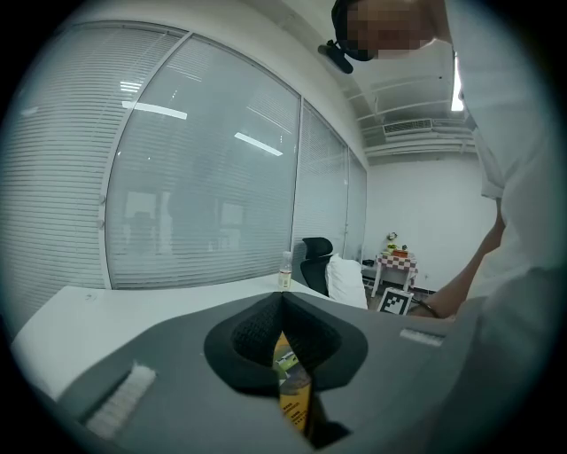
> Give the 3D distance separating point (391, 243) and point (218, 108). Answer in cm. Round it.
301 centimetres.
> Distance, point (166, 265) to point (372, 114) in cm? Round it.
321 centimetres.
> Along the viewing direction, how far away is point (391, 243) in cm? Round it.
211 centimetres.
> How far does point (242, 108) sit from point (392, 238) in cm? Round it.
286 centimetres.
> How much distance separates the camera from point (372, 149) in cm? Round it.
206 centimetres.
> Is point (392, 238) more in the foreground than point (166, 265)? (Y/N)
N.
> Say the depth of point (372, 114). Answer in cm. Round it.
167 centimetres.
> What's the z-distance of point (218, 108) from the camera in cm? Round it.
55 centimetres.
